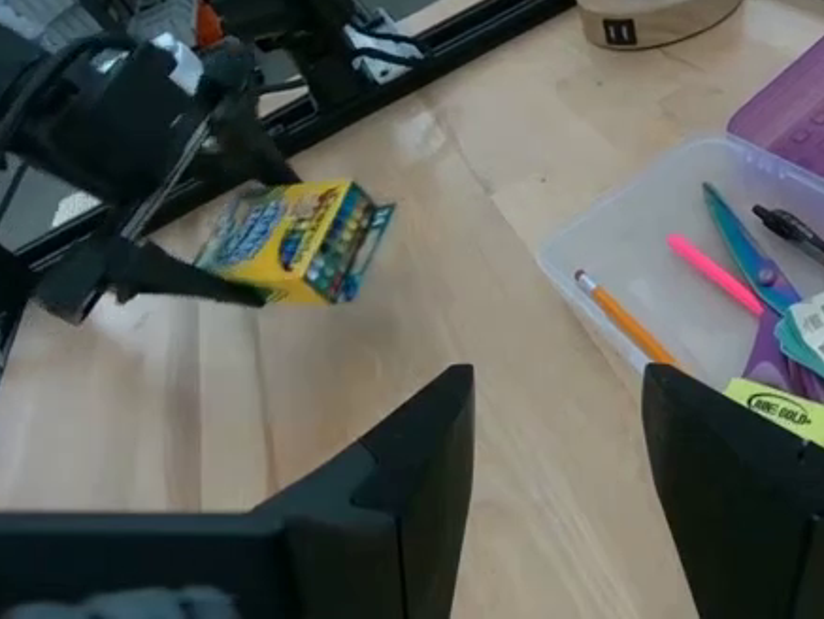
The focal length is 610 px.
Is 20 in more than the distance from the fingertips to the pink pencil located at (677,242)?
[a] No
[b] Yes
[b]
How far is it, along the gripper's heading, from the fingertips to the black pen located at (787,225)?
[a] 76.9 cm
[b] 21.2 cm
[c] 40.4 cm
[b]
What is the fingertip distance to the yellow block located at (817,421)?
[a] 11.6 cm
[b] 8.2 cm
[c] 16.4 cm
[c]
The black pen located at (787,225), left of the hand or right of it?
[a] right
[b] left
[a]
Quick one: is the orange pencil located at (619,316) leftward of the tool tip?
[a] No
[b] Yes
[a]
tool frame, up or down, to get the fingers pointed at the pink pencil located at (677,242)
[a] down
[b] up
[a]
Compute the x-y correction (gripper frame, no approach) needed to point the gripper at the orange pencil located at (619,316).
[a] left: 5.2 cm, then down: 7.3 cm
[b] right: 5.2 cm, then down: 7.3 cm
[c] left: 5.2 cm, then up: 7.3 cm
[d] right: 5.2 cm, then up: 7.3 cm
[b]
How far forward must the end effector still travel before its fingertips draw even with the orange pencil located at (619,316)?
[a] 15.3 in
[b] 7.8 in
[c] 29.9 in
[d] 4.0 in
[b]
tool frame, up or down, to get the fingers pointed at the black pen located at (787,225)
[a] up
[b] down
[b]
